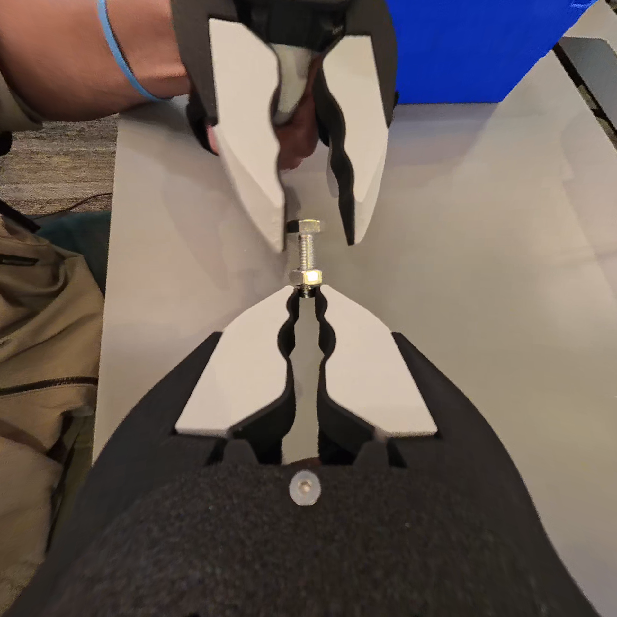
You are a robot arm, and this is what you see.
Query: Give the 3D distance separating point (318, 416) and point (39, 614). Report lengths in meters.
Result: I'd say 0.061 meters.
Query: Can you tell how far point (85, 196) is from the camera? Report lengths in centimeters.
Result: Approximately 102.6 centimeters.
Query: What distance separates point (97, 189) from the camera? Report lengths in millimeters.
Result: Its depth is about 1042 millimeters.
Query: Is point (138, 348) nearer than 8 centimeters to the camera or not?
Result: no
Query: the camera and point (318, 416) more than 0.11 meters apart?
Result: no
